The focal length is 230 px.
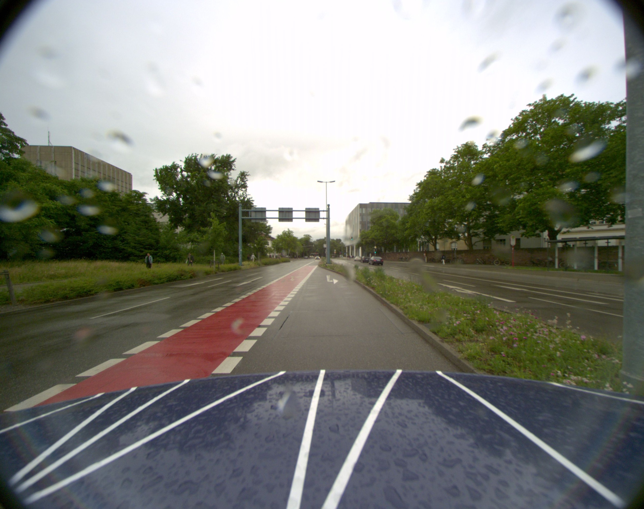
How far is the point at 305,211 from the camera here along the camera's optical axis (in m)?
27.8

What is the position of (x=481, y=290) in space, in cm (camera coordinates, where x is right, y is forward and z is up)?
(756, 1077, -161)

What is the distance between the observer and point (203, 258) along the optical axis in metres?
31.8

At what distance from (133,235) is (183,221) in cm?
1445

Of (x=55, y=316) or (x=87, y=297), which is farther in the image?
(x=87, y=297)

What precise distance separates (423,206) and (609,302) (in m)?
28.0

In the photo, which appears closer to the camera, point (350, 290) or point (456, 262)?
point (350, 290)

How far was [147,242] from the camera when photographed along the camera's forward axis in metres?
26.4

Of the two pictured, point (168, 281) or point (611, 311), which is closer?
point (611, 311)

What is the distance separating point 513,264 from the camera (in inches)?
1126

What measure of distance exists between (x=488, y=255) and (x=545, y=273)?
15268 mm

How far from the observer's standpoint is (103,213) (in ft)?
83.5

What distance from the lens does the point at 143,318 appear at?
663 cm

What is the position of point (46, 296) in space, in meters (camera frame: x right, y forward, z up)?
(-9.75, 7.96, -1.37)

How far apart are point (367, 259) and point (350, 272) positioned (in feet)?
101

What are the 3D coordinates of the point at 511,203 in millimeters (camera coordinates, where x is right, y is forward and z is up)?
(21364, 25601, 6002)

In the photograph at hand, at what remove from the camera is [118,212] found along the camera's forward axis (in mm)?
32153

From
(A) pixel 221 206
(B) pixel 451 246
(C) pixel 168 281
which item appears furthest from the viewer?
(B) pixel 451 246

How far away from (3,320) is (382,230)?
211 feet

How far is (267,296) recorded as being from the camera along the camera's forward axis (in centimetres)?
952

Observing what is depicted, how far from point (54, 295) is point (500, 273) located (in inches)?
1097

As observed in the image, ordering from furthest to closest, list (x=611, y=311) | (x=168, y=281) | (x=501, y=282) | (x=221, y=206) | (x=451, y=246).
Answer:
1. (x=451, y=246)
2. (x=221, y=206)
3. (x=501, y=282)
4. (x=168, y=281)
5. (x=611, y=311)

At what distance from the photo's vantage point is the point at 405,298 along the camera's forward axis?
23.0 feet
